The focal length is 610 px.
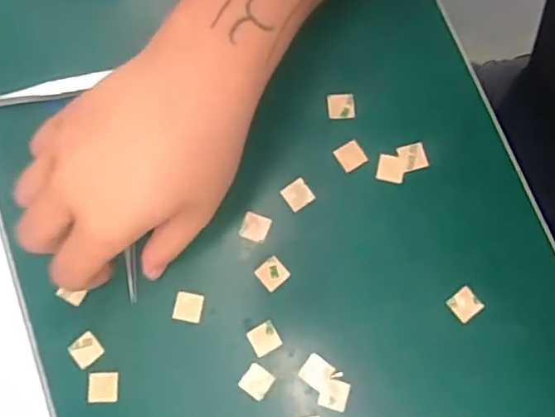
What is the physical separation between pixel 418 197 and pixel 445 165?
2.6cm

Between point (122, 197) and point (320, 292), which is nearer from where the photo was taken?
point (122, 197)

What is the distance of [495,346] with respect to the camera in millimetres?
346

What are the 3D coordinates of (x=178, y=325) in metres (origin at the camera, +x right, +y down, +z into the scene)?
(-0.056, 0.066, 0.349)

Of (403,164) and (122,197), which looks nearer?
(122,197)

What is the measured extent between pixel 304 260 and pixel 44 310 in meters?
0.151

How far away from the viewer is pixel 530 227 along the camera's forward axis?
0.350 metres

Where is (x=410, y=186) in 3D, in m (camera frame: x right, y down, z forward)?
(0.080, -0.013, 0.365)

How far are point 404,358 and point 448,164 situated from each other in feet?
0.384

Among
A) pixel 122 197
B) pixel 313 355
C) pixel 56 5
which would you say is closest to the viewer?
pixel 122 197

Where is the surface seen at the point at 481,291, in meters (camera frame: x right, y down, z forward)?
(0.117, 0.047, 0.350)

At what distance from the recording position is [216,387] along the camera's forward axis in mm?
344

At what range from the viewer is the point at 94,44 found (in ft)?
2.063

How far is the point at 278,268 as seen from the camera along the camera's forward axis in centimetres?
35.4

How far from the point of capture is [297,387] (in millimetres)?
343

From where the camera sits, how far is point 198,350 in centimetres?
34.8

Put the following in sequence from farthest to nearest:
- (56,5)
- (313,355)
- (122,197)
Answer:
1. (56,5)
2. (313,355)
3. (122,197)

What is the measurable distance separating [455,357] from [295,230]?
115mm

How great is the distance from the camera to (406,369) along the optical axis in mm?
347

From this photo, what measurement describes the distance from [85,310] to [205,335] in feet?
0.229

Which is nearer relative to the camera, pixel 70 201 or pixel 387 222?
pixel 70 201

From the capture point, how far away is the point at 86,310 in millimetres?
349

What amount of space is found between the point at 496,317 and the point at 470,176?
8.3cm
